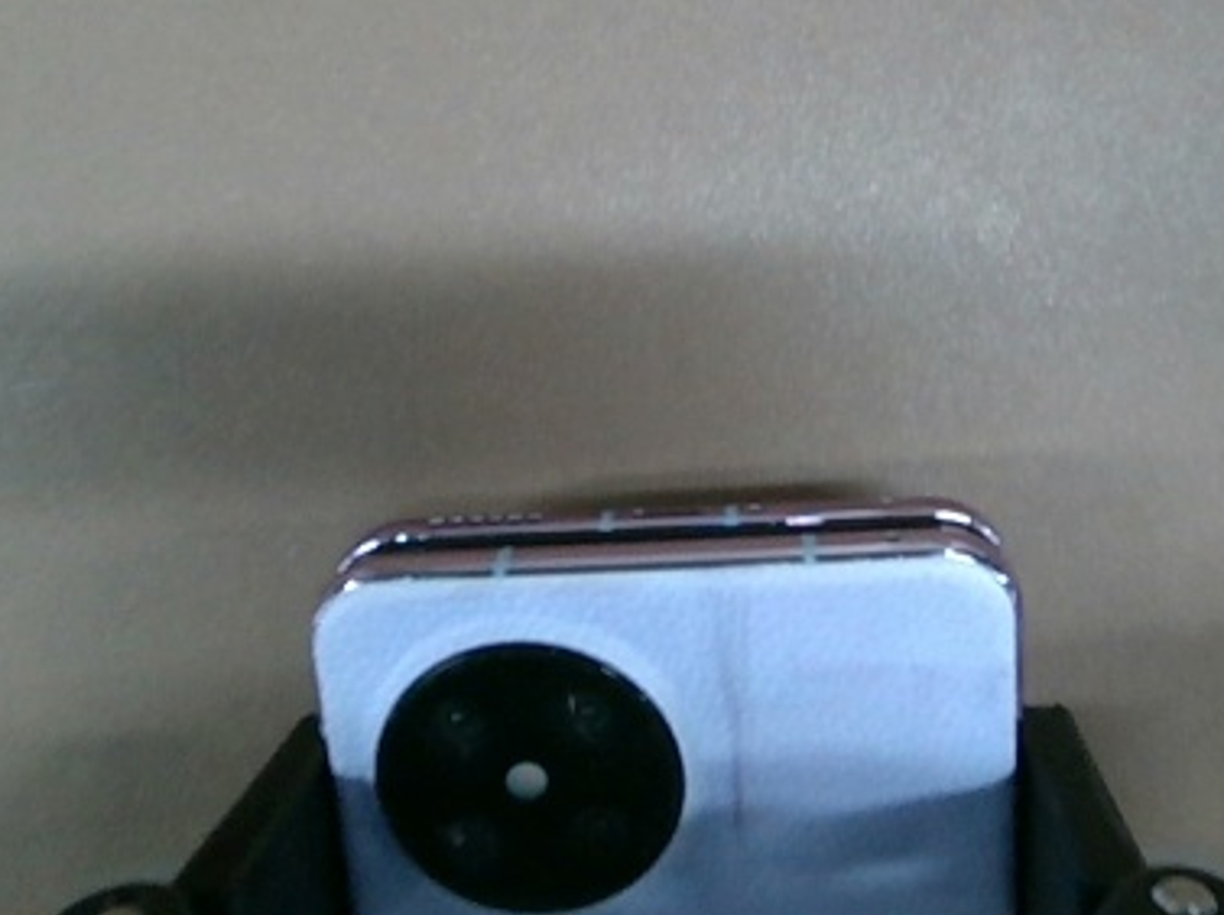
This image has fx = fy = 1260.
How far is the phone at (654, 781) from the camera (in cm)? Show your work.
Physical size ≈ 7.2 cm
Edges: (339, 781), (1011, 781)
Apparent size = 1011 - 339 = 672 px
Distance = focal length × physical size / apparent size = 1260 × 7.2 / 672 = 13.5 cm
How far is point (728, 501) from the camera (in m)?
0.165
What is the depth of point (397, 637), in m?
0.130
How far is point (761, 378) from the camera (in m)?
0.165
